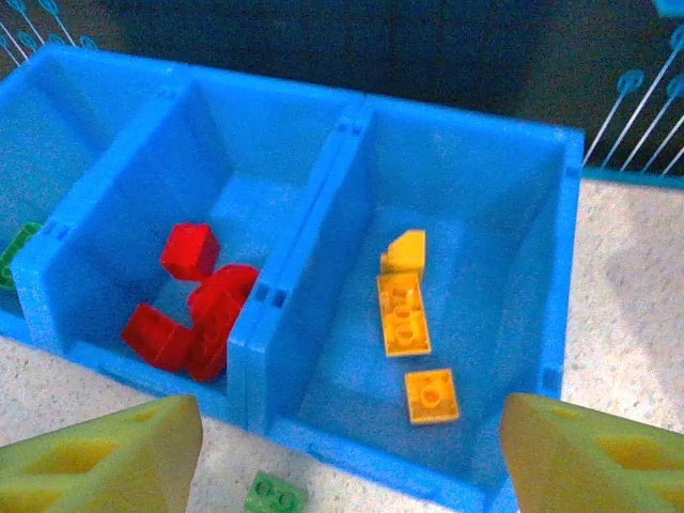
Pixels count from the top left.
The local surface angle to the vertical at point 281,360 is 1°.
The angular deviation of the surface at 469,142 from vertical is 3°.
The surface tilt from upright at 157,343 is 62°.
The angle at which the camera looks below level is 59°.
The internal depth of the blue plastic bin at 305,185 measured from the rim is 108 millimetres.
